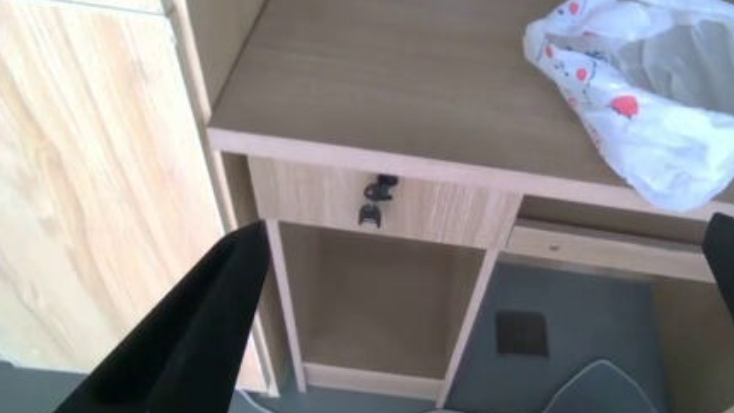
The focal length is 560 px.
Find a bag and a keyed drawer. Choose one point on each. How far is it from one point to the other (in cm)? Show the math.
Bag: at (658, 55), depth ≈ 67.6 cm
Keyed drawer: at (449, 214), depth ≈ 61.7 cm
Offset in the image plane ≈ 32.7 cm
Depth offset = 67.6 − 61.7 = 5.9 cm
Straight-line distance = √(offset in the image plane² + depth offset²) = √(32.7² + 5.9²) = 33.2 cm
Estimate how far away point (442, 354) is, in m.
1.046
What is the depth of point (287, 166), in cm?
56.9
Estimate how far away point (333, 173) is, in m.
0.569
